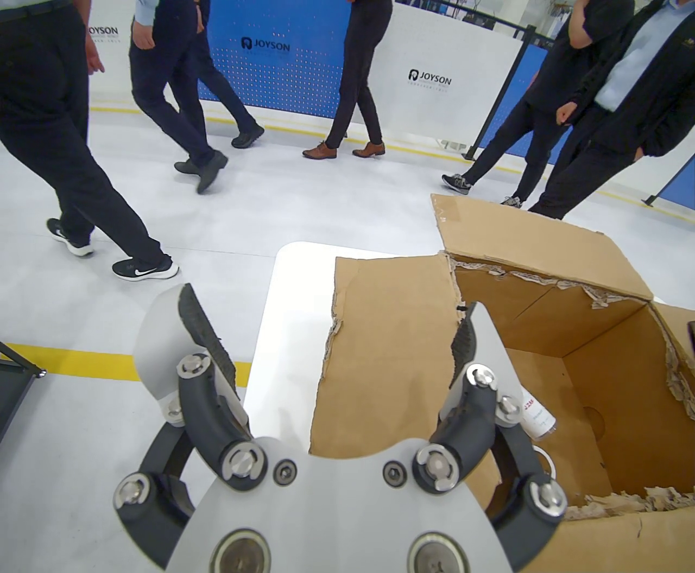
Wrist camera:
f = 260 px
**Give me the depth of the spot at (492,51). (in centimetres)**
205 centimetres or so.

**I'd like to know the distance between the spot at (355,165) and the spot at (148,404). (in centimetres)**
Roughly 217 centimetres.

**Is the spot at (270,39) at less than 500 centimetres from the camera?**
yes

